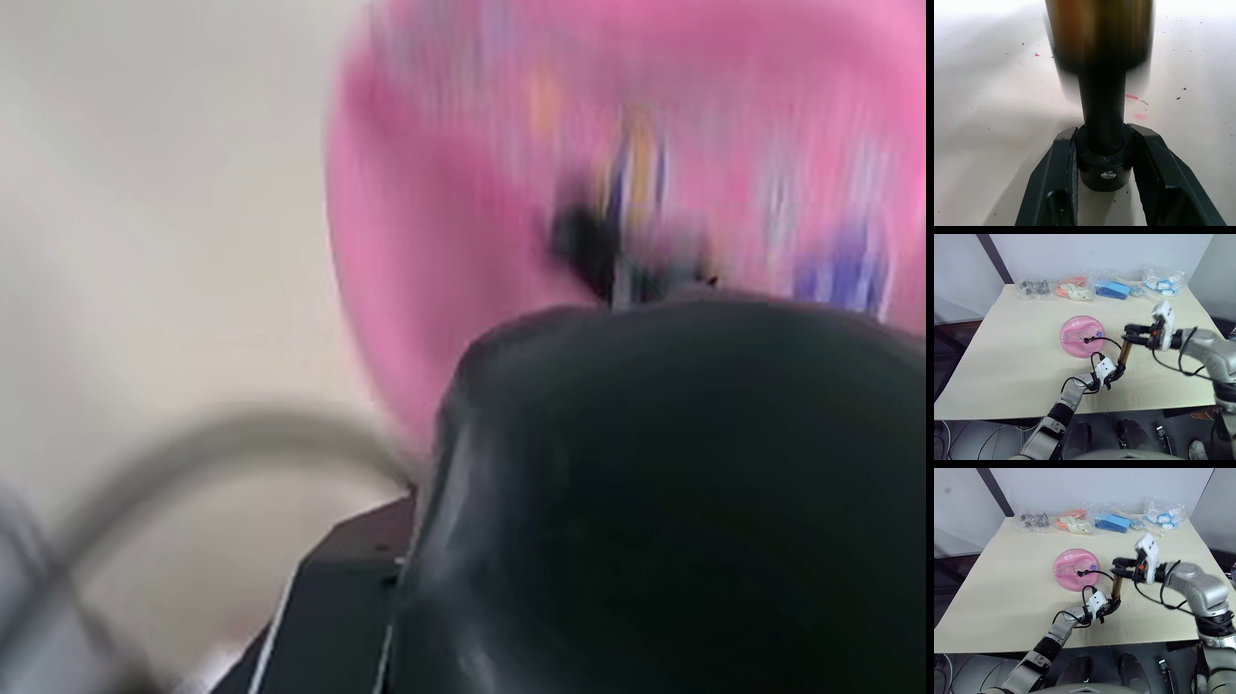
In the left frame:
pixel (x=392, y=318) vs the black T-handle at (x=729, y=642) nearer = black T-handle at (x=729, y=642)
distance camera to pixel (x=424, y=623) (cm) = 6.2
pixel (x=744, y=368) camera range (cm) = 6.7
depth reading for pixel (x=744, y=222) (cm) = 24.8
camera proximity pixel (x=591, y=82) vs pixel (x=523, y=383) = pixel (x=523, y=383)
